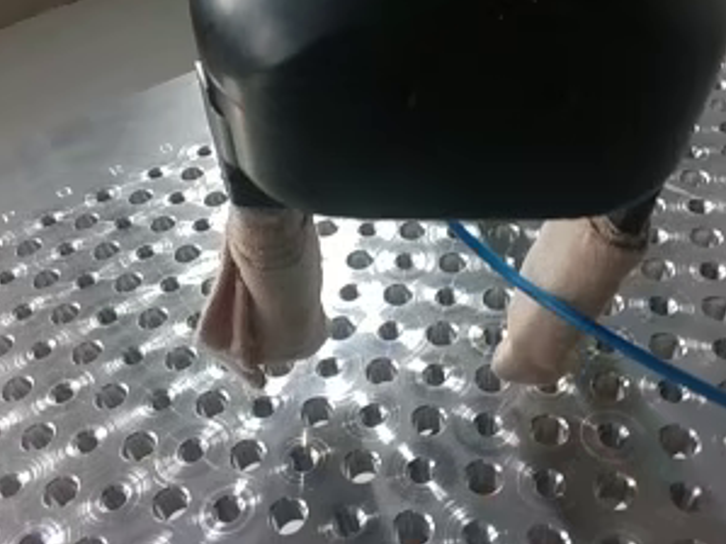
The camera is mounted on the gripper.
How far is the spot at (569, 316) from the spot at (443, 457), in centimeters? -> Roughly 5 cm.
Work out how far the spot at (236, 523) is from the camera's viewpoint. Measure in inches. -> Roughly 6 in.
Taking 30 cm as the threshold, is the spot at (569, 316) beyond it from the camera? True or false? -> False.
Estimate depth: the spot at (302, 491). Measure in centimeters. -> Roughly 17 cm.
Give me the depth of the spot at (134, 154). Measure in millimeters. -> Roughly 285 mm.
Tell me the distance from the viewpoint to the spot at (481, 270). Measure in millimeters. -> Roughly 214 mm.
